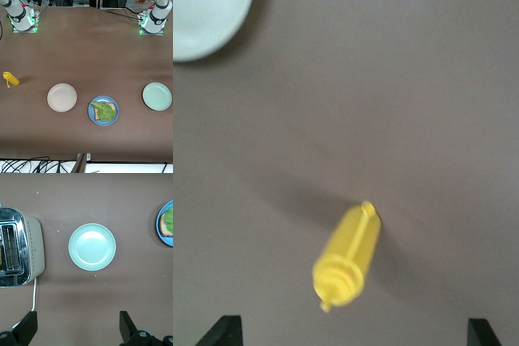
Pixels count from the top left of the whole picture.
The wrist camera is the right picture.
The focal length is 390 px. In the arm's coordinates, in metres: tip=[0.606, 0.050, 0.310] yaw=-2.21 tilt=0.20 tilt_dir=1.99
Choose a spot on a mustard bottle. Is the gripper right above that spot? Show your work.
Mustard bottle: pixel (347, 258)
Spot straight below the gripper: (397, 163)
Error right in the image ≈ -0.041 m
Error up in the image ≈ -0.063 m
Image right, in the arm's axes = (cos(yaw), sin(yaw)) = (cos(-2.21), sin(-2.21)) = (-0.597, -0.803)
Image up, in the arm's axes = (-sin(yaw), cos(yaw)) = (0.803, -0.597)
Move = error right · image right + error up · image up = -0.041 · (-0.597, -0.803) + (-0.063) · (0.803, -0.597) = (-0.026, 0.071) m
Goal = tip + move = (0.606, 0.050) + (-0.026, 0.071) = (0.580, 0.121) m
Distance to move = √((-0.026)² + 0.071²) = 0.076 m
Lined up (within 0.02 m)? 0.076 ≥ 0.02, so no
